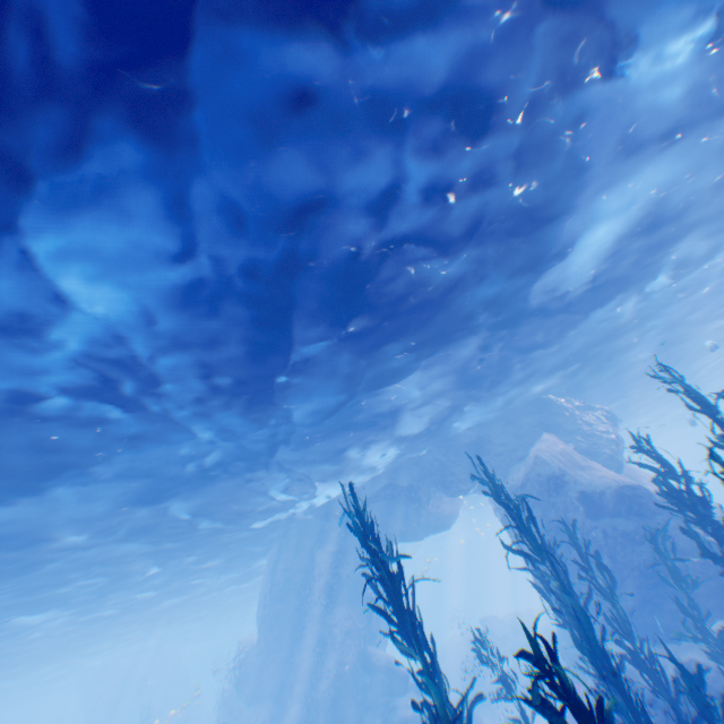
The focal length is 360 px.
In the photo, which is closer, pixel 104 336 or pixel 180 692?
pixel 104 336

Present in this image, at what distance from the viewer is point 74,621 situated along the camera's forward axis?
938 inches

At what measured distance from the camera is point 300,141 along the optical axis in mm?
5785

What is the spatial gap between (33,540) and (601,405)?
26.4m

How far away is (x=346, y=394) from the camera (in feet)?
40.7

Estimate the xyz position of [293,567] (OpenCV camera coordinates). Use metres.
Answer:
(-4.44, 13.31, 23.47)

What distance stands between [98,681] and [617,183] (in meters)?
64.3

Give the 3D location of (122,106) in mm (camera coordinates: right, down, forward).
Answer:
(-3150, -3358, 4766)

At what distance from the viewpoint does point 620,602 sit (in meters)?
12.8

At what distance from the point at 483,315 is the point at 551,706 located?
9.41 m

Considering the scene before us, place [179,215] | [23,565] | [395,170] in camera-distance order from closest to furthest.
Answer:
1. [179,215]
2. [395,170]
3. [23,565]

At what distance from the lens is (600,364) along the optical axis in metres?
18.3

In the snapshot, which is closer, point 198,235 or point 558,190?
point 198,235

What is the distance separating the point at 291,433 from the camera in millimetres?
13336

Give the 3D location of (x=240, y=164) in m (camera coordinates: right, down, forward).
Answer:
(-1.94, -3.14, 5.76)

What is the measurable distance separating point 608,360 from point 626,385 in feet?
20.9

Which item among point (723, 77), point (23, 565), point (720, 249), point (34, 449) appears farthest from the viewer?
point (23, 565)

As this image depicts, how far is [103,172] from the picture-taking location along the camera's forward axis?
5.25 m

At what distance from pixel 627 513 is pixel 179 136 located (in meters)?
16.1

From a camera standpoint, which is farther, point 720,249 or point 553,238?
point 720,249

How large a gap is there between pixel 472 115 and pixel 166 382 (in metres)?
8.82

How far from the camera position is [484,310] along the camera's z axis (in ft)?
36.7

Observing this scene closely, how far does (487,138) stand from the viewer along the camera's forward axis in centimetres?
678
